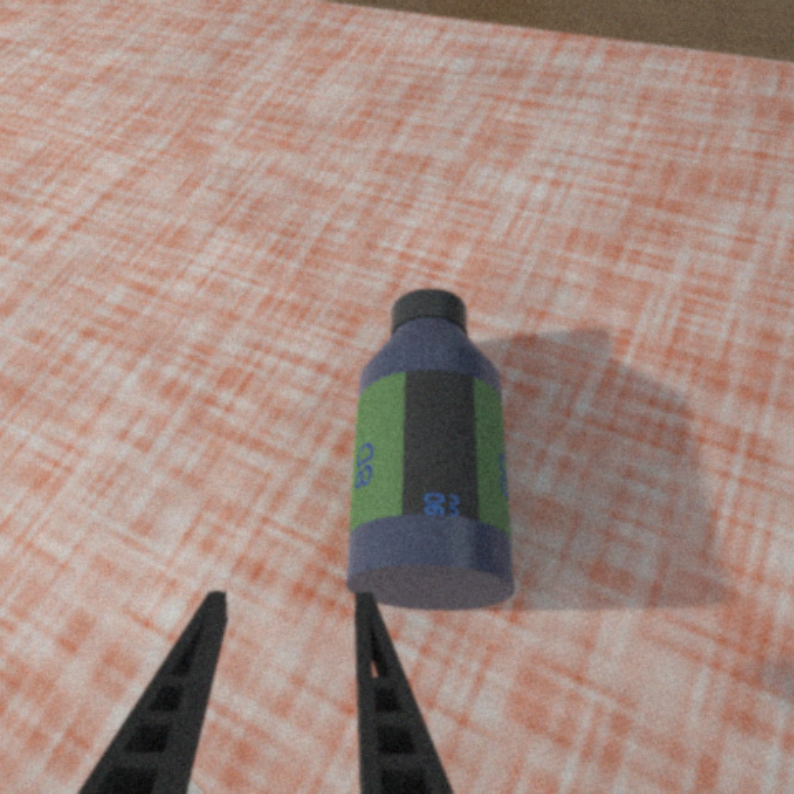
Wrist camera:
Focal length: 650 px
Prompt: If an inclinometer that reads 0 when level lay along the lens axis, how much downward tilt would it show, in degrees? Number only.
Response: 58

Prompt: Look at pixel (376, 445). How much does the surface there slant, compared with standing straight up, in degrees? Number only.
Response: 51

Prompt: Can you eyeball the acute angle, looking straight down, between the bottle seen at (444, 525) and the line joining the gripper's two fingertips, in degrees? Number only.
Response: 86

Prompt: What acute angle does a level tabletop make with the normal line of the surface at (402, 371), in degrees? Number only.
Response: 73

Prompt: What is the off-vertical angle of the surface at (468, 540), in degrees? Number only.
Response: 61

